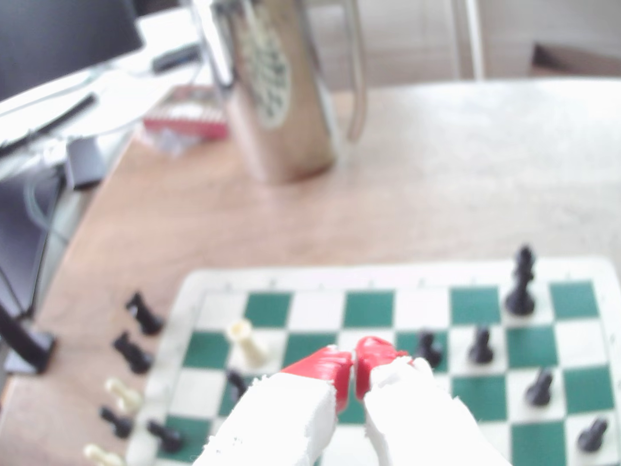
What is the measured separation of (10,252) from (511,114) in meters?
0.496

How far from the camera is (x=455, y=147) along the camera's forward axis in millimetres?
425

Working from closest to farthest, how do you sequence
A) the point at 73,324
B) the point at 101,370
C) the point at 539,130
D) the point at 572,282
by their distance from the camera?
the point at 572,282 → the point at 101,370 → the point at 73,324 → the point at 539,130

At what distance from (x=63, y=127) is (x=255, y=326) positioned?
0.418m

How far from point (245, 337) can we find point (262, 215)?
12.1cm

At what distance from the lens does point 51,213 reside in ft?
1.571

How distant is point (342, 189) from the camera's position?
41.9cm

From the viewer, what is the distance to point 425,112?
464 millimetres

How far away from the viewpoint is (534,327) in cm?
30.2

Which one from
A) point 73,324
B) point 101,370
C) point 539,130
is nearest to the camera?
point 101,370

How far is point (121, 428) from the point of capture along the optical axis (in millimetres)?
307

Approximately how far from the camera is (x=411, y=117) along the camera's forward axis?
464 mm

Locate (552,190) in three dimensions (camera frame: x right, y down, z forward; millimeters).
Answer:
(187, -34, 372)

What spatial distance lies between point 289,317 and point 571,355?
187 millimetres

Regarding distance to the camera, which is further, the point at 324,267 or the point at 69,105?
the point at 69,105

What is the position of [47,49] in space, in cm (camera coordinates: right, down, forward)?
(-29.1, -20.7, 48.9)

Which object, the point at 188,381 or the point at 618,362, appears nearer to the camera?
the point at 618,362

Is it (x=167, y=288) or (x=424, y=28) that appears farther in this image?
(x=424, y=28)

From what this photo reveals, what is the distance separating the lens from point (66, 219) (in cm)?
47.5

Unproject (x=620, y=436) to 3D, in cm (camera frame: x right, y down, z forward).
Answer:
(18.1, 11.7, 23.5)

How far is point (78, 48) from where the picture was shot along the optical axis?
1.619 ft

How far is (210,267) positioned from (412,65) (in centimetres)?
135.4

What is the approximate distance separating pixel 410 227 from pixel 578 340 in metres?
0.150
